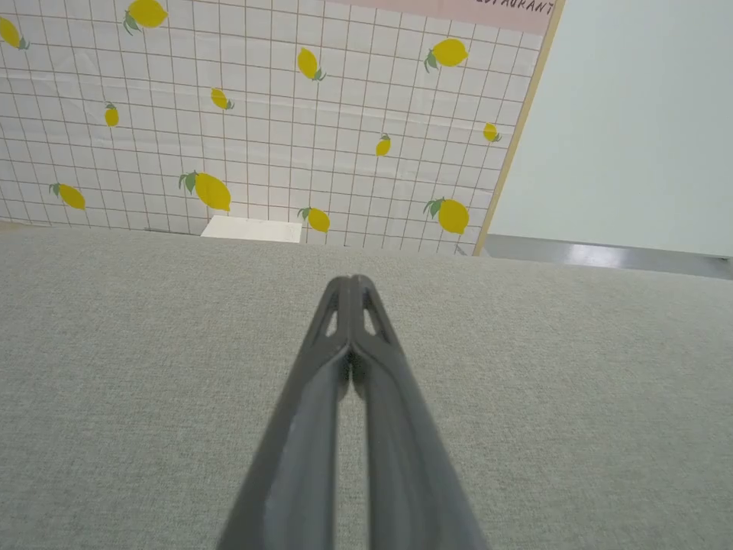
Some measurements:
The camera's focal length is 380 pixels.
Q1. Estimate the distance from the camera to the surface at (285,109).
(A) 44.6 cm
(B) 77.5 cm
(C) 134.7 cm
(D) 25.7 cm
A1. (B) 77.5 cm

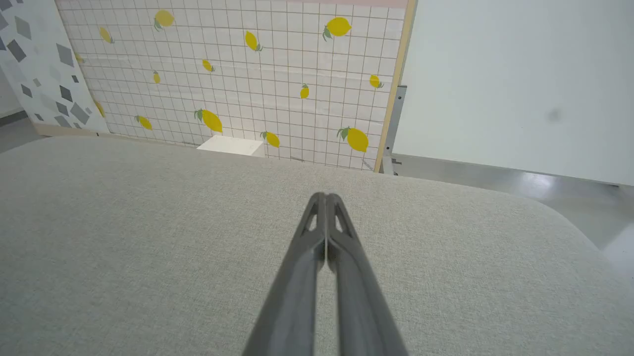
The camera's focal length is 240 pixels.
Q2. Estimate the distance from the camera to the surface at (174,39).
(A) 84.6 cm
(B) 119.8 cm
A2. (A) 84.6 cm

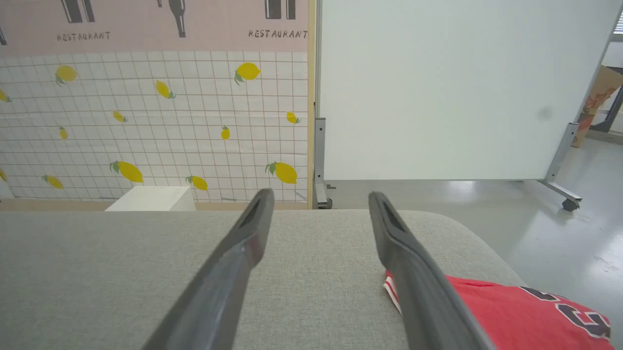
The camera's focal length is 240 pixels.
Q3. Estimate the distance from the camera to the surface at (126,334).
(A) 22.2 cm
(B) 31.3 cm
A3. (A) 22.2 cm

